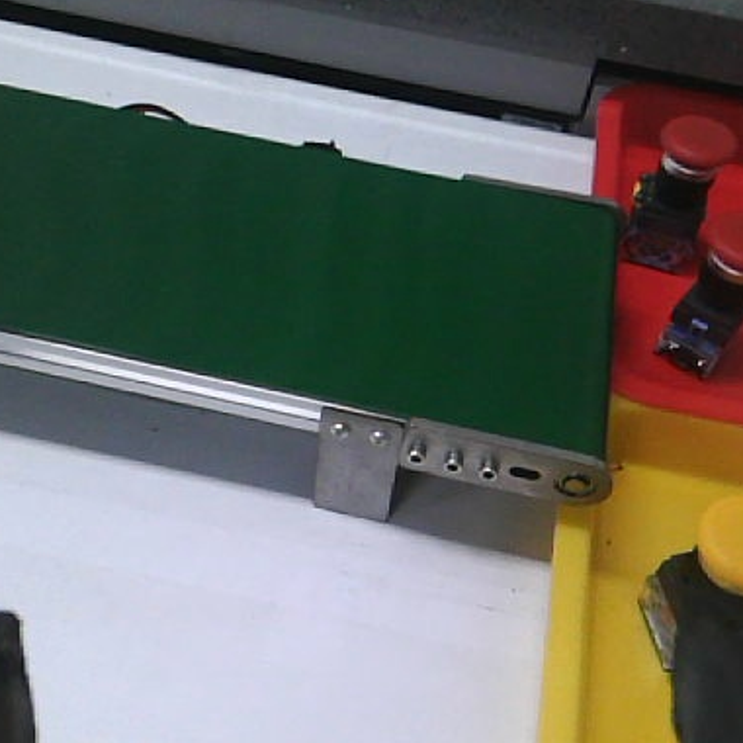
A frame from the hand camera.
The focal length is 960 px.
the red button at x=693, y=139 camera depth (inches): 18.8
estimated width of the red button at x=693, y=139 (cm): 3.5
